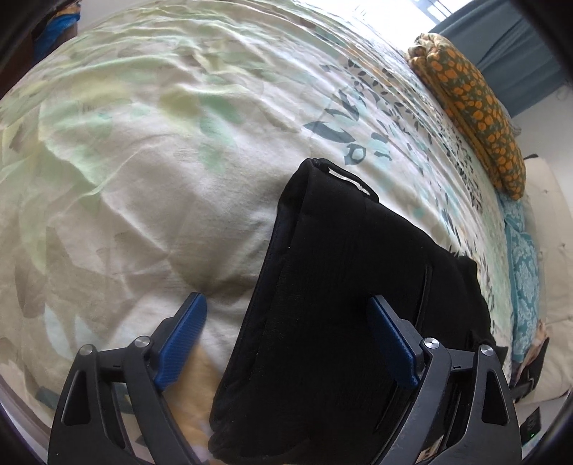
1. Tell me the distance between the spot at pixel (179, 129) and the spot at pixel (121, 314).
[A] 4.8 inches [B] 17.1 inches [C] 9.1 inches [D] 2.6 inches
A
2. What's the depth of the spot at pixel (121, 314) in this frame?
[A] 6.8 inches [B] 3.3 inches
B
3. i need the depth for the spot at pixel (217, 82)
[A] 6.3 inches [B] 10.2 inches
A
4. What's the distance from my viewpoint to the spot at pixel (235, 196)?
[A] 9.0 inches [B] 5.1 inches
B
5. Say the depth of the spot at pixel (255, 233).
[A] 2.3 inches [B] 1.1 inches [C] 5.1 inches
C
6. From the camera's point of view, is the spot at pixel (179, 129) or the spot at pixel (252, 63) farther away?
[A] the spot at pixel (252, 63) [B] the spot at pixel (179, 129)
A
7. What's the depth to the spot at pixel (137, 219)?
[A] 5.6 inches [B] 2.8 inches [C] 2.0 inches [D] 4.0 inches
D
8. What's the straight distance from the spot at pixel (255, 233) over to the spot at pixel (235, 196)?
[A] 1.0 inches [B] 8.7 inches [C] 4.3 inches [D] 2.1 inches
A
